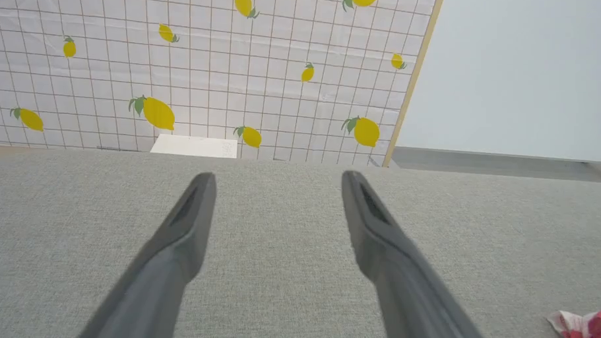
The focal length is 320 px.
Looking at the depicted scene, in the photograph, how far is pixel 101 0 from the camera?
25.37 inches

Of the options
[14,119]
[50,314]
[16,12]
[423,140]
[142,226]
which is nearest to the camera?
[50,314]

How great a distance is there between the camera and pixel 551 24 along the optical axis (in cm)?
100.9

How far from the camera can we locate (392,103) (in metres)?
0.876

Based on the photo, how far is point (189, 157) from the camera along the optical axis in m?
0.386

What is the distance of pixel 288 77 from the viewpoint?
801 mm

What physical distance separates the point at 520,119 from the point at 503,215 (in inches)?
38.28

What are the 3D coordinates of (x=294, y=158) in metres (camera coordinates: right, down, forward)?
(-0.020, -0.031, 0.921)

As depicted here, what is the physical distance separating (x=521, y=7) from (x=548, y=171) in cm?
63.5

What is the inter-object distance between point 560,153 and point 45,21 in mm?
1678

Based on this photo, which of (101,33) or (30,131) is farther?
(30,131)

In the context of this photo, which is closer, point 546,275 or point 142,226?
point 142,226

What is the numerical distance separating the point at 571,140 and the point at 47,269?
157.7 cm

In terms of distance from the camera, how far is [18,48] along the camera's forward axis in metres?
0.660

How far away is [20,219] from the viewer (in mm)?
249

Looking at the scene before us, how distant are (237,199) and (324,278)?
0.118m

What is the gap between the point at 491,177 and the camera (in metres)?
0.466

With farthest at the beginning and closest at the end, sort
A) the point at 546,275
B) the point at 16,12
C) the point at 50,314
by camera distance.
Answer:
the point at 16,12 > the point at 546,275 > the point at 50,314

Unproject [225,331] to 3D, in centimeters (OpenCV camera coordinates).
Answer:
(-4.7, 10.1, 20.2)

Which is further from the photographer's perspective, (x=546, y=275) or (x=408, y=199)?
(x=408, y=199)

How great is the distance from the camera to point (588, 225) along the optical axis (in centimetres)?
40.1

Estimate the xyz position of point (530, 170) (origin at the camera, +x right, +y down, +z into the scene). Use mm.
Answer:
(838, 5, 1263)

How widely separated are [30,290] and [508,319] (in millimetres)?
336
